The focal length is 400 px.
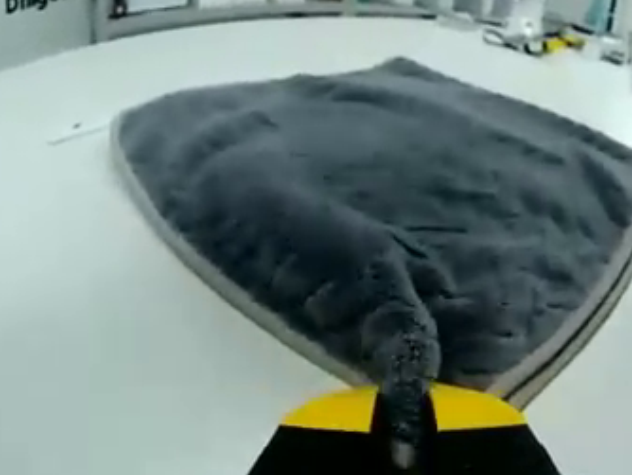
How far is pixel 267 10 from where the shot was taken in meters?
2.13

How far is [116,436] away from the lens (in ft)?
0.36

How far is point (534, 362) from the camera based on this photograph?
4.82 inches

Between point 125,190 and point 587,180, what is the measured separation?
30.7 centimetres

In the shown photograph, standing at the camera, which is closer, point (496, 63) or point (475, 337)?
point (475, 337)

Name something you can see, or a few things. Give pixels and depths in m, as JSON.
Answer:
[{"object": "dark grey towel", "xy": [392, 186], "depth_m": 0.210}]

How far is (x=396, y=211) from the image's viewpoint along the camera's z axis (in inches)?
7.45

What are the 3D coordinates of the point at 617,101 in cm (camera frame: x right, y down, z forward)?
(53.8, -24.8, 54.7)

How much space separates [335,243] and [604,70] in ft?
3.81

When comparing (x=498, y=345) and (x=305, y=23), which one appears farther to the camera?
(x=305, y=23)

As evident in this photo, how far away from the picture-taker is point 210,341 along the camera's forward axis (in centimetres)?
14.7

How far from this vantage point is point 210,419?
0.394ft

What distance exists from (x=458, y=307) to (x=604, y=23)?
2131 mm

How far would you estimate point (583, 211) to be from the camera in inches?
7.71

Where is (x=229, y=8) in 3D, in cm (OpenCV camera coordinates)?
(-55.1, -127.6, 200.2)

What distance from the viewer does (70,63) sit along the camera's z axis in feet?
1.98

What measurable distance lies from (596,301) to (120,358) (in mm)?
197

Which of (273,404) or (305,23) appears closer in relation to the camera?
(273,404)
